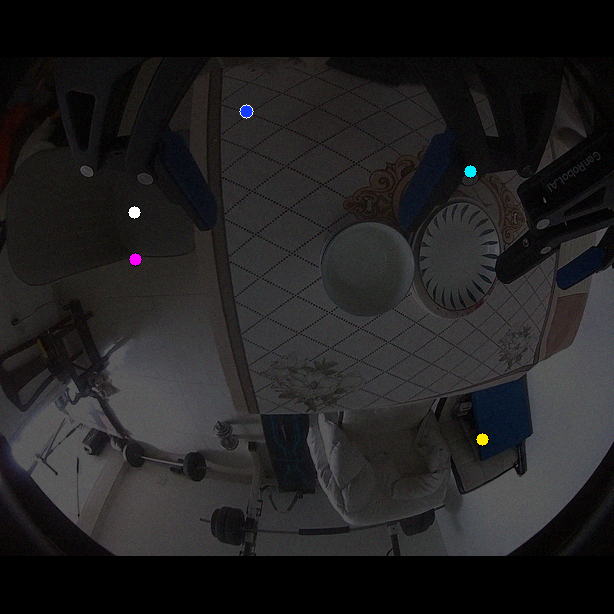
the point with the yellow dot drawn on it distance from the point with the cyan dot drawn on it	119.0 cm
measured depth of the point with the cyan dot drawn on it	6.3 cm
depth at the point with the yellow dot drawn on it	70.0 cm
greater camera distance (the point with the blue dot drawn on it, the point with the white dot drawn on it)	the point with the white dot drawn on it
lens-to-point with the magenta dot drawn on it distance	106.2 cm
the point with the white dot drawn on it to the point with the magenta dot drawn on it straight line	64.2 cm
